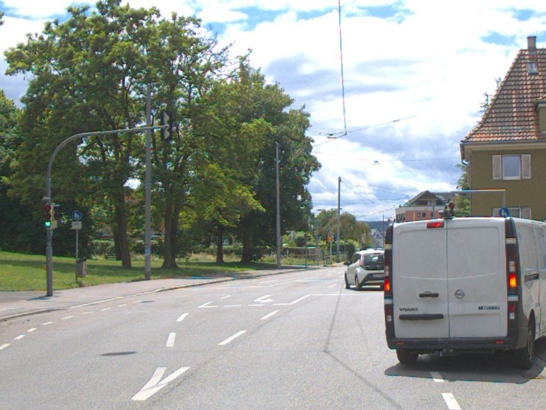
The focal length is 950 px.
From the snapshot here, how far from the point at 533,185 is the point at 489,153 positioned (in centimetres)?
288

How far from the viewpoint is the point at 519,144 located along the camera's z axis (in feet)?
166

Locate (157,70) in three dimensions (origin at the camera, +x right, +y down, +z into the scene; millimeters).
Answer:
(-7110, -7882, 59614)

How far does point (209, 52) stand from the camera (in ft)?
219

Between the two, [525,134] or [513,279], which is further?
[525,134]

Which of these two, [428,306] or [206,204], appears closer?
[428,306]

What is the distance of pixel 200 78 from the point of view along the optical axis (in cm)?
6266

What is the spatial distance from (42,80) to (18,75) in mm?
4659

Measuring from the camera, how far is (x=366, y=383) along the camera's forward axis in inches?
431

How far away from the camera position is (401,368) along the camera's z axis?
1248cm

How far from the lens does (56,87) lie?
58996mm

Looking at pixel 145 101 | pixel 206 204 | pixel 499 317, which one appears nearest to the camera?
pixel 499 317

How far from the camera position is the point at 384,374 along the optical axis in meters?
11.8

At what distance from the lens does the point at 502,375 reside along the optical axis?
38.5ft

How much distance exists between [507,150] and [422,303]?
40703 mm

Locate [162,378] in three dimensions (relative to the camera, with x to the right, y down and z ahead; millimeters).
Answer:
(-1351, 2018, 11602)

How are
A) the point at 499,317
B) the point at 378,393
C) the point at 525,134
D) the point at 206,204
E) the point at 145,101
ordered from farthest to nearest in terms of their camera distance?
the point at 206,204, the point at 145,101, the point at 525,134, the point at 499,317, the point at 378,393

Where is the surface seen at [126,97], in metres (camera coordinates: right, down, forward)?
(-9.14, -6.42, 60.67)

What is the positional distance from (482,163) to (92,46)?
24269 millimetres

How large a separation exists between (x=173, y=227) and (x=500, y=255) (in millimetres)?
54046

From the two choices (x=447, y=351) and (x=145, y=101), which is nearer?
(x=447, y=351)

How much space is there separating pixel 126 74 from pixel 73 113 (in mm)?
3950

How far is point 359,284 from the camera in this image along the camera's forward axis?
3594 cm
